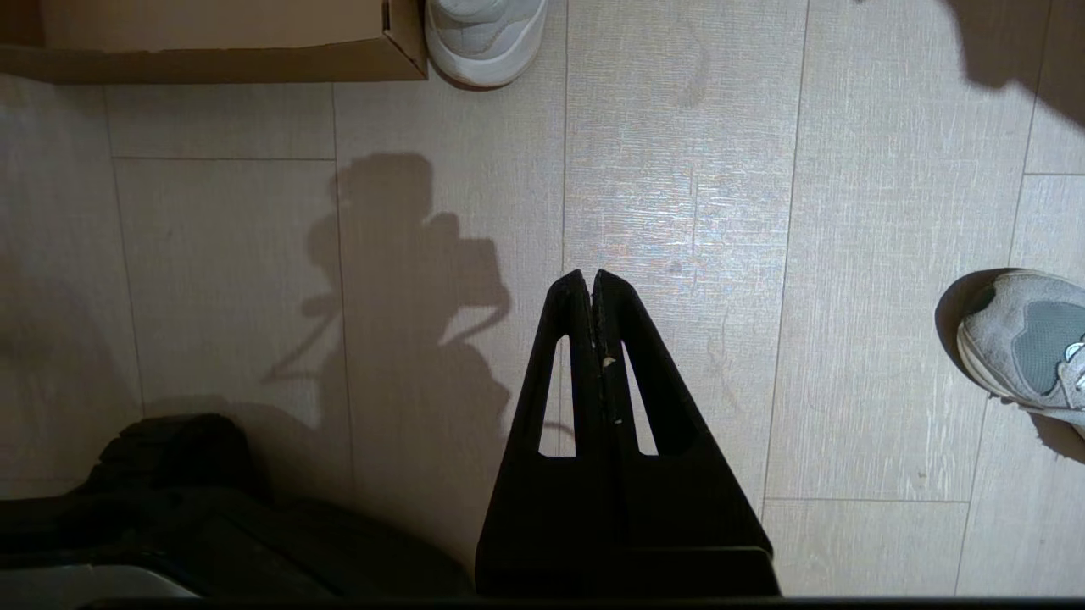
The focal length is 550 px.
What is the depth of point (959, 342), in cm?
46.3
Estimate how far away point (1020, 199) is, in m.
0.462
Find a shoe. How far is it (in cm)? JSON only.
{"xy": [484, 32], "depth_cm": 40.3}
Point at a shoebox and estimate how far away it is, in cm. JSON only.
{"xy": [96, 52], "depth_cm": 39.3}
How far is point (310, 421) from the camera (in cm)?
51.6
